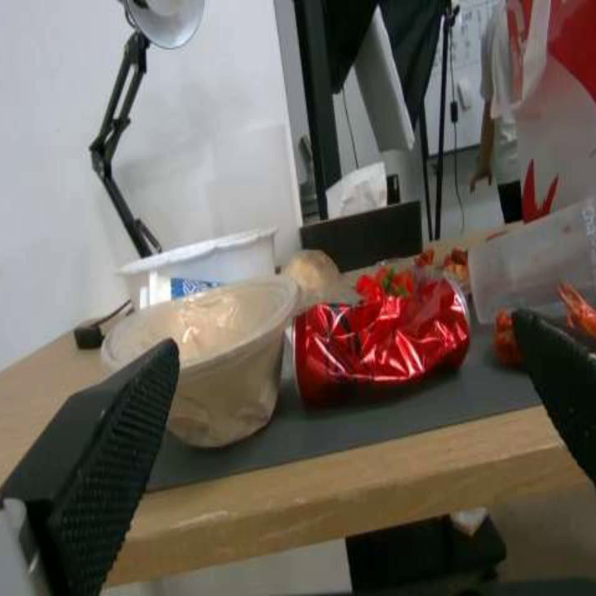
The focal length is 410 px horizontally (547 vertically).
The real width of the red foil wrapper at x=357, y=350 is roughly 6.3 cm.
